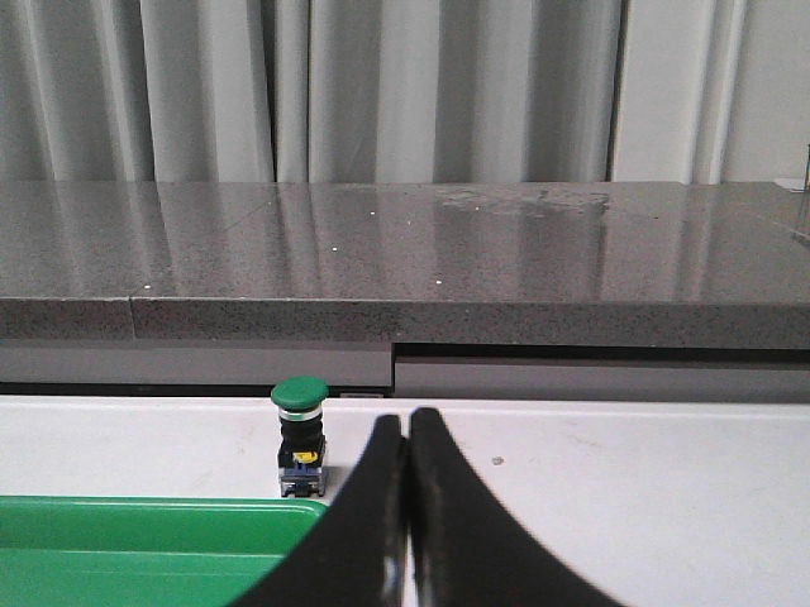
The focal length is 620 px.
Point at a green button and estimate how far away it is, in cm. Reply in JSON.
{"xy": [296, 392], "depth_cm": 42.8}
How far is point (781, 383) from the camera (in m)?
0.554
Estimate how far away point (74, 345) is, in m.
0.581
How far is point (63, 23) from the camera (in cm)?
107.0
